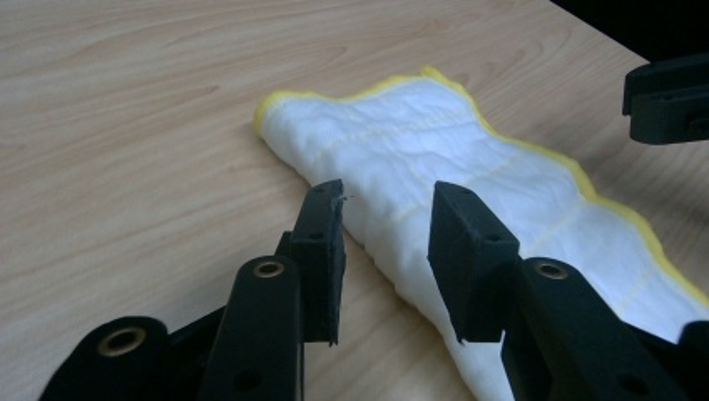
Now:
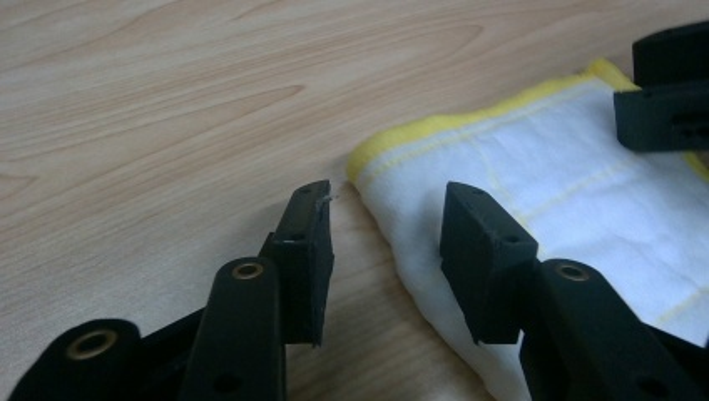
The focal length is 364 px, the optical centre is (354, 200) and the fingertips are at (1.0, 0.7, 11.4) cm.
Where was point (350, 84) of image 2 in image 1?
[252, 84]
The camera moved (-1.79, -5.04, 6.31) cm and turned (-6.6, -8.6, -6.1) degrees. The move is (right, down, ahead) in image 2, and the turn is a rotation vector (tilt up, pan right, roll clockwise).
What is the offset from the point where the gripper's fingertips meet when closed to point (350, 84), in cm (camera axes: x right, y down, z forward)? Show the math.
In image 1: (252, 84)
Lens distortion: small
With the camera's turn undone = (252, 84) rotated by (6.6, 8.6, 6.1) degrees = (321, 32)
Disparity in y = 32 - 84 = -52 px
Pixels from centre = 32 - 200 = -168 px
Depth = (focal length · move down - pixels from centre · move ahead) / disparity = (364 · (-5.04) - (-168) · 6.31) / (-52) = (-1834.56 - (-1060.08)) / (-52) = -774.48 / (-52) = 14.9 cm
Right of the camera = (x - centre x) · depth / focal length = (350 - 354) · 14.9 / 364 = -0.2 cm
Down from the camera = (y - centre y) · depth / focal length = (84 - 200) · 14.9 / 364 = -4.7 cm
Offset = (right, down, depth) - fingertips = (-0.2, -4.7, 14.9) - (1.0, 0.7, 11.4) = (-1.2, -5.4, 3.5) cm
Would the fingertips close on that exact spot? no
